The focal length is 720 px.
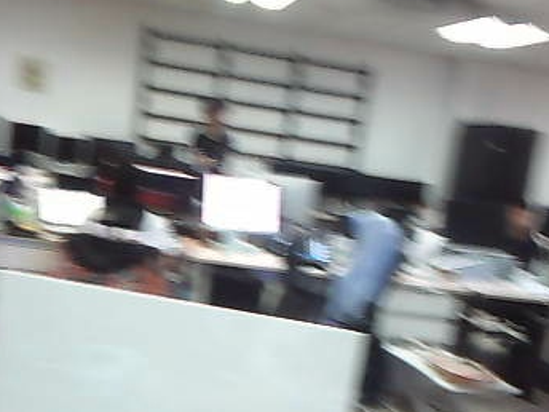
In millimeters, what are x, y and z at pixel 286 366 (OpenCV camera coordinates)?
(18, 229, 1025)

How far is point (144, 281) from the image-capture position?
3.398 metres

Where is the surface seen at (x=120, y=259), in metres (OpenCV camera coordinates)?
(-0.708, 0.245, 3.277)

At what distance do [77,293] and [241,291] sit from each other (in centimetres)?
312.0

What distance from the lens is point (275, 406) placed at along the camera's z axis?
1.030m

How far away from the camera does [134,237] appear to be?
10.884 ft

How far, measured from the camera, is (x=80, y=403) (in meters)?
1.037

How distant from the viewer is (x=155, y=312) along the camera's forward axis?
1.017 metres

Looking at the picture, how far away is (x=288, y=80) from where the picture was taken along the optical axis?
5868mm

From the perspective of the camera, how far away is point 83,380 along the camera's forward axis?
103.2cm

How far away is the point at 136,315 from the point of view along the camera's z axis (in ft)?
3.342

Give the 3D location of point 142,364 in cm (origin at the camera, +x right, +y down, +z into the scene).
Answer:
(-19.0, 23.0, 102.5)

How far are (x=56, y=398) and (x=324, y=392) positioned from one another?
395 mm

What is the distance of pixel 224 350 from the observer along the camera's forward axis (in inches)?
40.21
